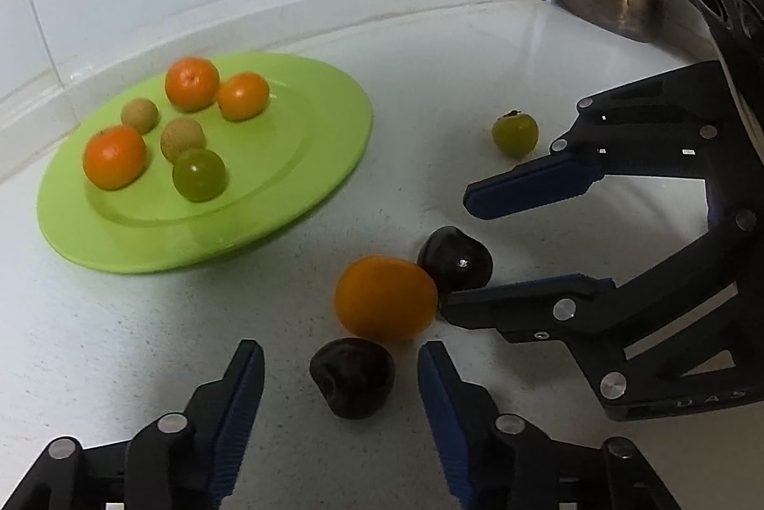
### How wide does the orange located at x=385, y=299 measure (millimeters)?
38

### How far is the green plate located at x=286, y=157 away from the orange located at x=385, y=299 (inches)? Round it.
5

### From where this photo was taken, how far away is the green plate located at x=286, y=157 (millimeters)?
218

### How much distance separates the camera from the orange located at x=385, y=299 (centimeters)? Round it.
13

